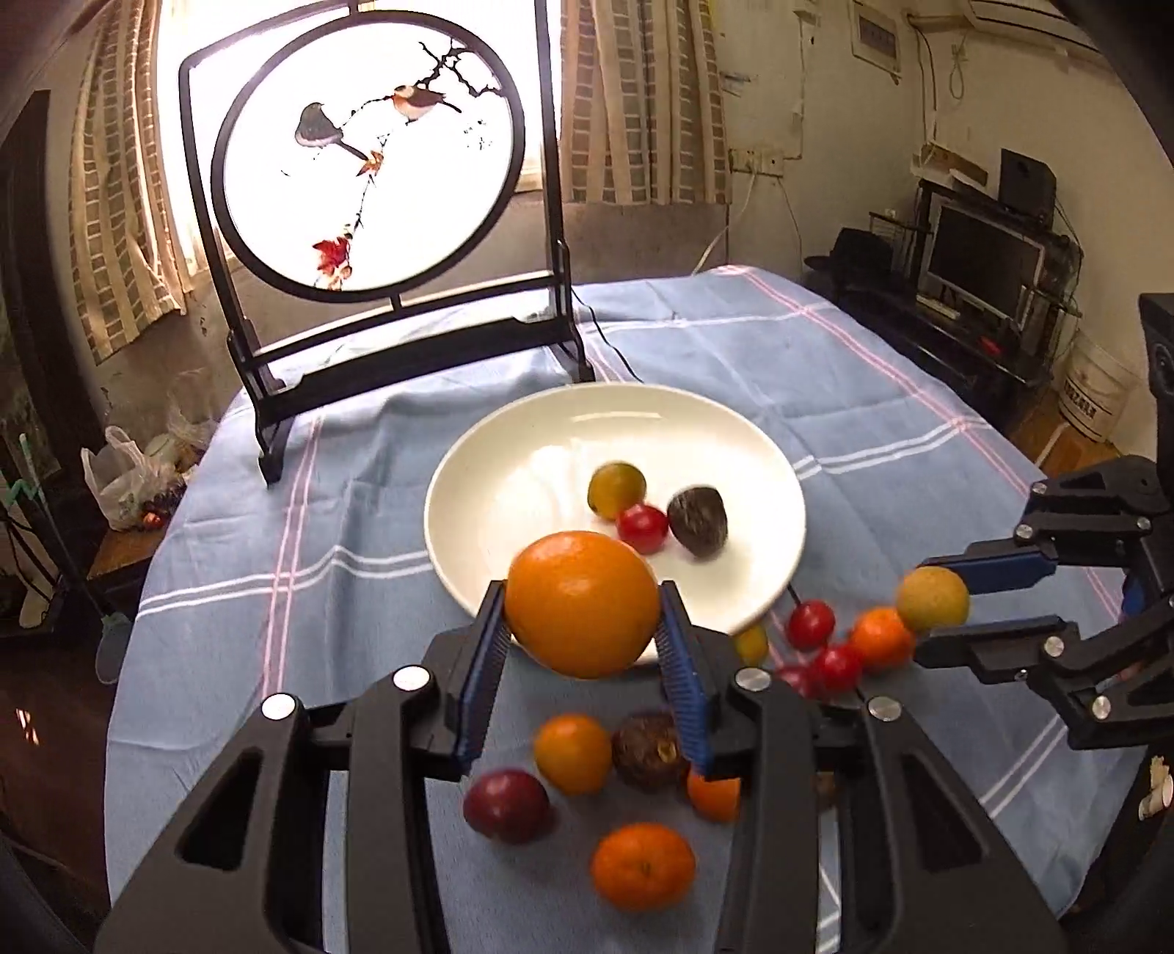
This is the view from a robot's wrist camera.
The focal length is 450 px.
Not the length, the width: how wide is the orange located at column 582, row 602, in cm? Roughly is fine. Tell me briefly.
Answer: Around 4 cm across.
